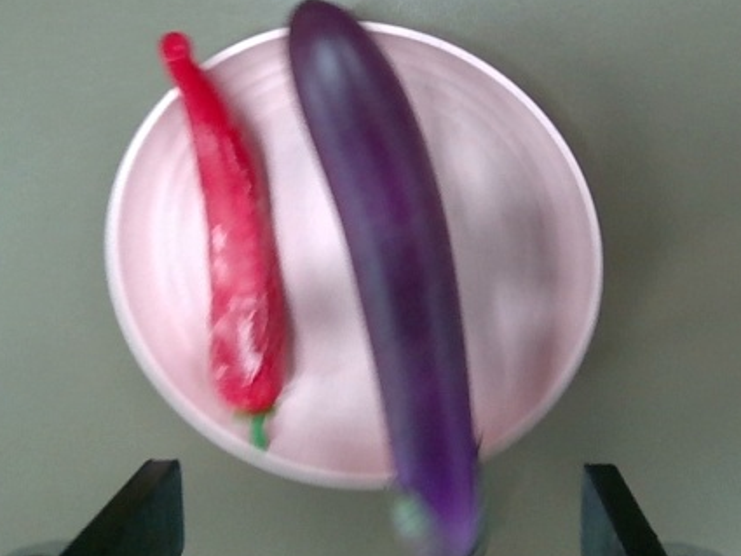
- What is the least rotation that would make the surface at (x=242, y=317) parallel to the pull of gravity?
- 80 deg
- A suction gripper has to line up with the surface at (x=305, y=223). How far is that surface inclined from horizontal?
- 3 deg
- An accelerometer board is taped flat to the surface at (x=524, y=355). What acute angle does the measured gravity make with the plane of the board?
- 63 deg
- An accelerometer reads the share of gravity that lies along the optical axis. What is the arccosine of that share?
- 23 deg
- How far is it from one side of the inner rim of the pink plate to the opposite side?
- 7.4 in
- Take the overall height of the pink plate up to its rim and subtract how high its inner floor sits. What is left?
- 0.9 in
